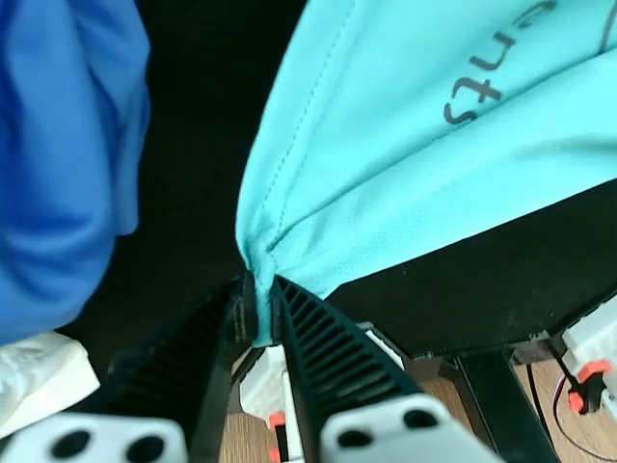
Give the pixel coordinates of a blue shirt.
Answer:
[58,145]

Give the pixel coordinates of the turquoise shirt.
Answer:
(405, 145)

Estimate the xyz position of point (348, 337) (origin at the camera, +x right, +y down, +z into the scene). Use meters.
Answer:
(0.009, 0.026, 0.101)

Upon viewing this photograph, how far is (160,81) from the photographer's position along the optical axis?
16.2 cm

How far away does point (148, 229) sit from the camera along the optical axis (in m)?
0.199

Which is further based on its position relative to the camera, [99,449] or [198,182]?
[198,182]

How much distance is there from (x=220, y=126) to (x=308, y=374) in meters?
0.114

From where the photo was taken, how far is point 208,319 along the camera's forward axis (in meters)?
0.108

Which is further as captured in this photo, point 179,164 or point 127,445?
point 179,164

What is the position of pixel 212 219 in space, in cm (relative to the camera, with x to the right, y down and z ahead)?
(-4.3, -0.3, 19.7)

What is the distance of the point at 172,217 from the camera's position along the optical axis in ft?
0.642

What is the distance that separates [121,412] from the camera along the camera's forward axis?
7.8 centimetres

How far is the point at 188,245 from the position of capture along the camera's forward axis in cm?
20.5

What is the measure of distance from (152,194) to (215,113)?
4.7 cm

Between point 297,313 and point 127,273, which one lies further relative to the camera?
point 127,273

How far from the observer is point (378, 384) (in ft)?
0.284

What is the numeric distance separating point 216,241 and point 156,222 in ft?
0.091

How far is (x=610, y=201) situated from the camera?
0.218 metres

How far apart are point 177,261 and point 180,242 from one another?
1.2 centimetres
